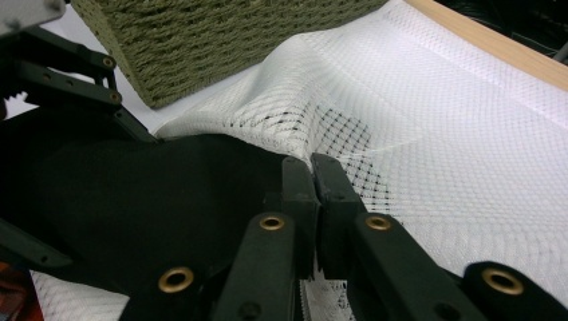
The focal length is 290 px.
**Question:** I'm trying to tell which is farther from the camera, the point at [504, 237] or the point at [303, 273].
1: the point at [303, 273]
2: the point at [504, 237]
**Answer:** 2

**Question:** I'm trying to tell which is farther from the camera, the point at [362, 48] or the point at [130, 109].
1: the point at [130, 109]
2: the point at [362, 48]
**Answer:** 2

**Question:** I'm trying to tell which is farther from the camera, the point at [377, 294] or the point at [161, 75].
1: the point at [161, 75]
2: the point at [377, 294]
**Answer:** 1

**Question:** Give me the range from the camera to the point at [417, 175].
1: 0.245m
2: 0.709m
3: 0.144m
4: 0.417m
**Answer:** 1

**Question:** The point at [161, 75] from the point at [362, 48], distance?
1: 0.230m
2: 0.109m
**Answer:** 1

